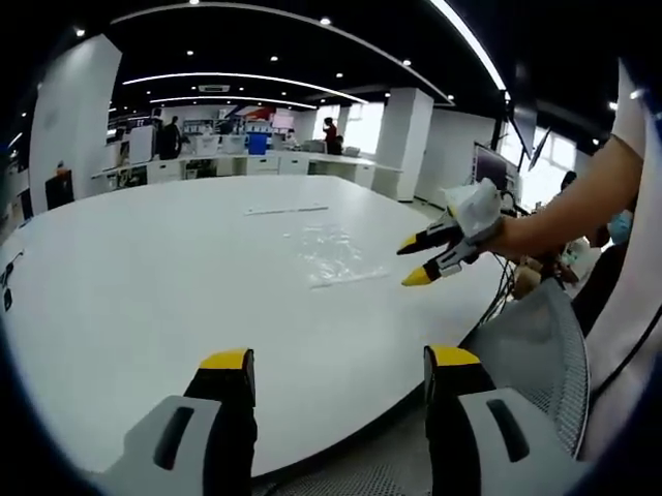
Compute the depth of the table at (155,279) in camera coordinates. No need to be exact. I'd say 27 cm.
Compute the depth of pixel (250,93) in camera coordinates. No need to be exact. I'd say 500 cm.
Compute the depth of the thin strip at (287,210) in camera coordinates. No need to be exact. I'd say 66 cm.
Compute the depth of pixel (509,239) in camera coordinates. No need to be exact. I'd say 25 cm.
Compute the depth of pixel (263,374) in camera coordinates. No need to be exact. I'd say 20 cm.
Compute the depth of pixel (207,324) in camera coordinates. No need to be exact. I'd say 24 cm.
